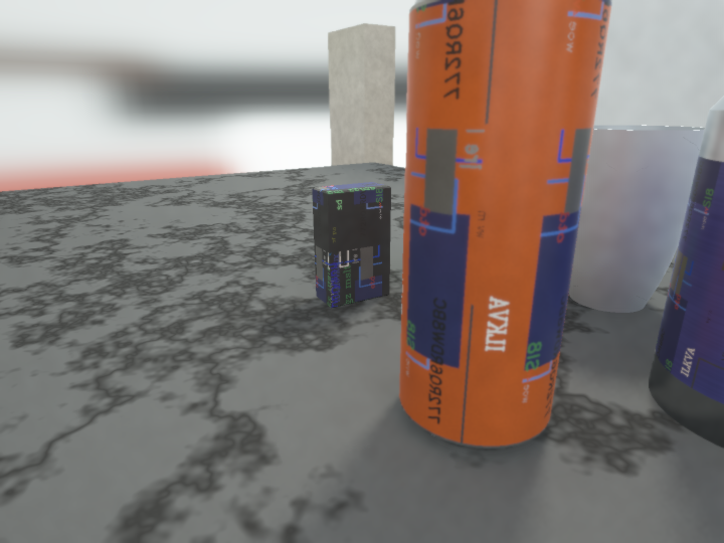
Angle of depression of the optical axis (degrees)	19
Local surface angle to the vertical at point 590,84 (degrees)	0
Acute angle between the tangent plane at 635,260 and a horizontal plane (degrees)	81
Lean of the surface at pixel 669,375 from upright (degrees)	1
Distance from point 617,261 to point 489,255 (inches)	5.7
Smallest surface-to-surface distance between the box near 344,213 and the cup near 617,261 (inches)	3.7
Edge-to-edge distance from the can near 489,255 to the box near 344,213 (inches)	3.2
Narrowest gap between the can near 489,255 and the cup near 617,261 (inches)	3.4
